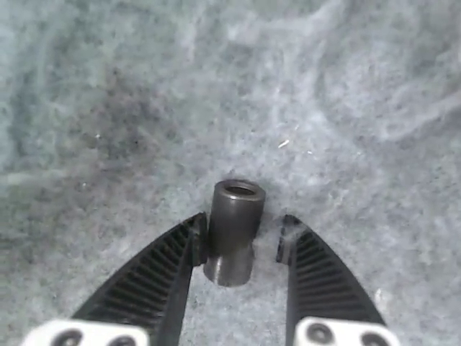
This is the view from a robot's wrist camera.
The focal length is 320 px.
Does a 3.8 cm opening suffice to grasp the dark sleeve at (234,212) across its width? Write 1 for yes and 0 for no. 1
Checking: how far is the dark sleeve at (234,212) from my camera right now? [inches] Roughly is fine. 4
